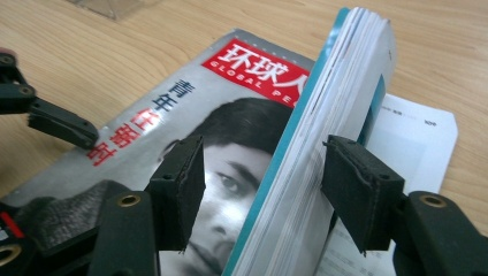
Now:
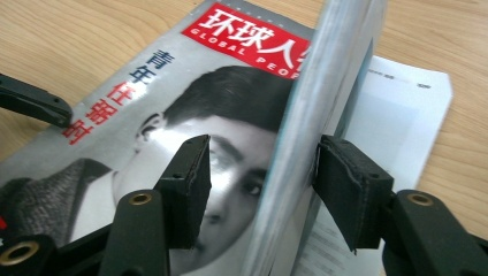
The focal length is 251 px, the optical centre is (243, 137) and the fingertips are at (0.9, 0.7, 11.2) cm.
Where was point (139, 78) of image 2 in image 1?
[162, 106]
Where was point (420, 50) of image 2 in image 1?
[425, 89]
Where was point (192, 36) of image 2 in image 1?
[212, 68]
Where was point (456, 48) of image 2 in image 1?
[457, 89]
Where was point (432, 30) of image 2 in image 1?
[434, 71]
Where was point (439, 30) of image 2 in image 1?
[441, 71]
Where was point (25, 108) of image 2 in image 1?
[56, 130]
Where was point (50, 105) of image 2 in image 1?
[79, 128]
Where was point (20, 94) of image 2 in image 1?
[54, 117]
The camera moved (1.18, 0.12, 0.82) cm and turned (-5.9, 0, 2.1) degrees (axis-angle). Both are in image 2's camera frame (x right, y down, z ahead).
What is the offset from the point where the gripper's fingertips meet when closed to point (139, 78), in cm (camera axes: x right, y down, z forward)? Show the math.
Same point in image 1: (162, 106)
Lens distortion: small
Without the rotation = (162, 106) rotated by (5.9, 0, -2.1) degrees = (159, 82)
Shift in x = 159 − 139 = 20 px
Pixels from centre = 159 − 243 = -84 px
Depth = (focal length × move right − pixels from centre × move ahead) / shift = (251 × 1.18 − (-84) × 0.82) / 20 = (296.18 − (-68.88)) / 20 = 365.06 / 20 = 18.3 cm
Right of the camera = (x − centre x) × depth / focal length = (139 − 243) × 18.3 / 251 = -7.6 cm
Down from the camera = (y − centre y) × depth / focal length = (78 − 137) × 18.3 / 251 = -4.3 cm
From the fingertips = (right, down, depth) − fingertips = (-7.6, -4.3, 18.3) − (0.9, 0.7, 11.2) = (-8.5, -5.0, 7.1) cm
Would closing now pinch that exact spot? no
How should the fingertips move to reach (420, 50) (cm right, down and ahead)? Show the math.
Same point in image 1: (425, 89)
Lens distortion: small
Without the rotation = (425, 89) rotated by (5.9, 0, -2.1) degrees = (428, 55)
Shift in x = 428 − 420 = 8 px, too small to triangulate
Depth by eye ≈ 19.2 cm
Right of the camera ≈ 13.7 cm
Down from the camera ≈ -6.8 cm
From the fingertips = (right, down, depth) − fingertips = (13.7, -6.8, 19.2) − (0.9, 0.7, 11.2) = (12.8, -7.5, 8.0) cm
Would closing now pinch that exact spot? no
